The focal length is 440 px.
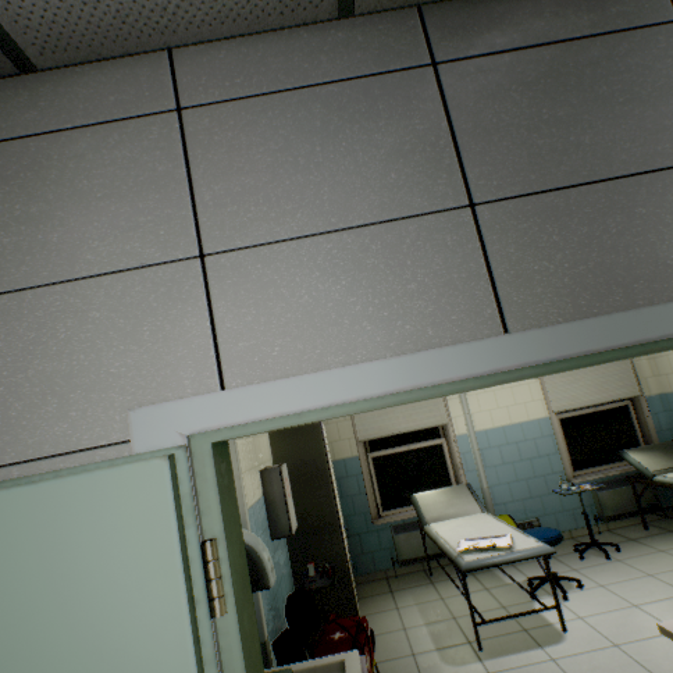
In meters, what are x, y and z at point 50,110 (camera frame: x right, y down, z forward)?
(-0.89, -0.70, 1.40)

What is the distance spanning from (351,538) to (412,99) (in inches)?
220

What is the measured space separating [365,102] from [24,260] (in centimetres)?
113

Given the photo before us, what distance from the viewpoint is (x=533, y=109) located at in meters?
1.41

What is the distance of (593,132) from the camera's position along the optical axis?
1396 mm

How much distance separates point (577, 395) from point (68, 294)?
255 inches

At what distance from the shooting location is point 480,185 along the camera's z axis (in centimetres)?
136

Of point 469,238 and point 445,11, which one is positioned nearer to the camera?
point 469,238

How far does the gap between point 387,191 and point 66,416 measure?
1121mm

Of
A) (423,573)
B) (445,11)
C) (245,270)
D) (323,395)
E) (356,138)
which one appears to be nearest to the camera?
(323,395)

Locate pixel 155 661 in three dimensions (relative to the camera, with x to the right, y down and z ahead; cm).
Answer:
(-42, 74, 99)

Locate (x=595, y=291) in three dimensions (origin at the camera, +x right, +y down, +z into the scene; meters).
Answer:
(0.75, -0.13, 1.29)

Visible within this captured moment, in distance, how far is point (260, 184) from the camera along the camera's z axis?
1.36 m

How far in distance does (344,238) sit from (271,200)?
25cm

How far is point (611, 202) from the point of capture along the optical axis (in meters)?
1.35

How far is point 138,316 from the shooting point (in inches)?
50.1

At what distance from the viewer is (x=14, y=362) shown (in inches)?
49.0

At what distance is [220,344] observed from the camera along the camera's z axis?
4.12ft

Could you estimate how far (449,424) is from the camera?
20.0 feet

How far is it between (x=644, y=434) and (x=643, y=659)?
3.85 m

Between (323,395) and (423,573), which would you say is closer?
(323,395)

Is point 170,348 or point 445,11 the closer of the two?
point 170,348

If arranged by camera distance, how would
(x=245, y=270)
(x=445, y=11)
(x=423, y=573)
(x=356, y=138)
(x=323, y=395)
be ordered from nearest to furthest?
(x=323, y=395) < (x=245, y=270) < (x=356, y=138) < (x=445, y=11) < (x=423, y=573)
